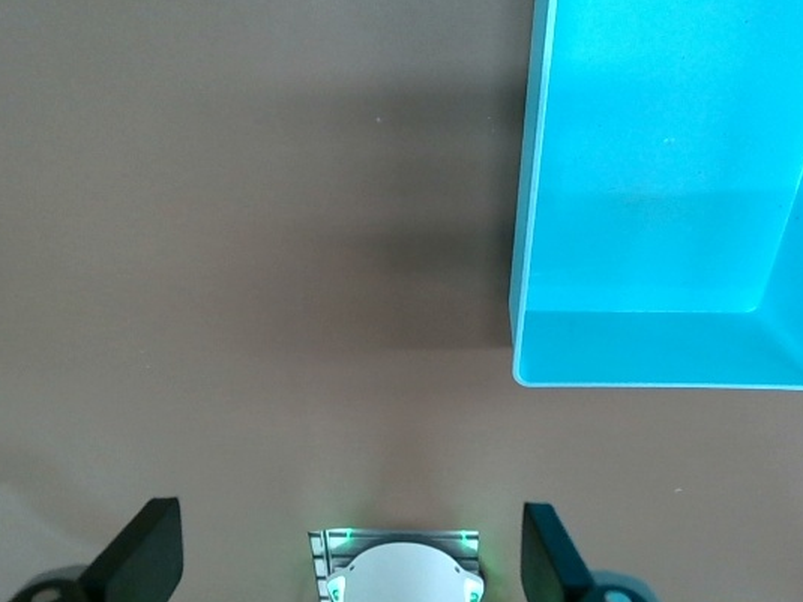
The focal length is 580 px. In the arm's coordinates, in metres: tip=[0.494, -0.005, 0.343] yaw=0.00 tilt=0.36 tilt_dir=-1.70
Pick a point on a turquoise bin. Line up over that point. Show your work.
Turquoise bin: at (694, 227)
Going straight down, the gripper lands at: (397, 186)
Offset right in the picture: about 0.245 m
Offset up in the picture: about -0.033 m
Picture right, in the arm's axes = (cos(yaw), sin(yaw)) = (cos(0.00), sin(0.00)) = (1.000, 0.000)
Picture up, in the arm's axes = (-sin(yaw), cos(yaw)) = (0.000, 1.000)
Move = offset right * picture right + offset up * picture up = 0.245 * (1.000, 0.000) + (-0.033) * (0.000, 1.000) = (0.245, -0.033) m
Goal = tip + move = (0.494, -0.005) + (0.245, -0.033) = (0.739, -0.038) m
Length of the move = sqrt(0.245^2 + (-0.033)^2) = 0.247 m
Lined up before moving (within 0.02 m)? 0.247 >= 0.02, so no
